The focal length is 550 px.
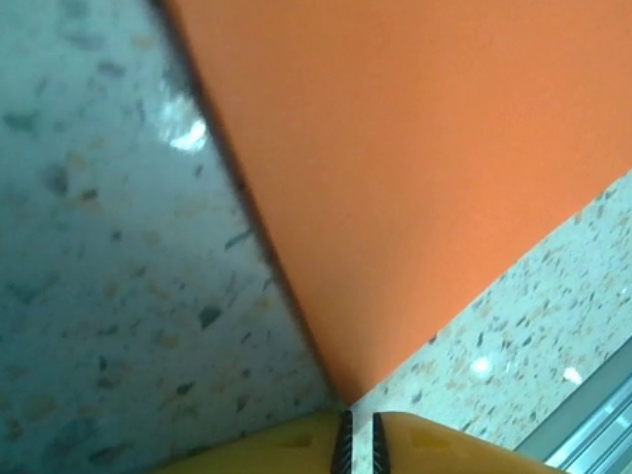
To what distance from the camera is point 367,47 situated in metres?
0.062

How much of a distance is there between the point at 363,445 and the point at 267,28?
0.076 m

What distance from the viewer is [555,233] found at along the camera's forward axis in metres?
0.105

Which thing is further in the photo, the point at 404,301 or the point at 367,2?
the point at 404,301

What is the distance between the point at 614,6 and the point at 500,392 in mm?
83

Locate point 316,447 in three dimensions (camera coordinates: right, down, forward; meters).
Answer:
(0.000, 0.029, 0.075)

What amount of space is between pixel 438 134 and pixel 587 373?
0.114m

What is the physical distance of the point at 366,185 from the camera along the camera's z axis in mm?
71

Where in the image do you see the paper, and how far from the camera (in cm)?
[439, 110], 7.3 cm

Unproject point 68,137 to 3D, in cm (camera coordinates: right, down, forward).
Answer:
(-2.2, -0.9, 4.9)

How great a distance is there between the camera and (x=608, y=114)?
97mm

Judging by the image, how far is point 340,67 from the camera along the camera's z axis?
0.200ft

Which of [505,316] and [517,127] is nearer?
[517,127]

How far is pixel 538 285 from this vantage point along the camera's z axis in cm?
11.1

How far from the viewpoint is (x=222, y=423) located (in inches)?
3.03

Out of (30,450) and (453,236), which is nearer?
(30,450)

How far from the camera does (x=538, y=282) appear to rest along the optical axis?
0.363ft
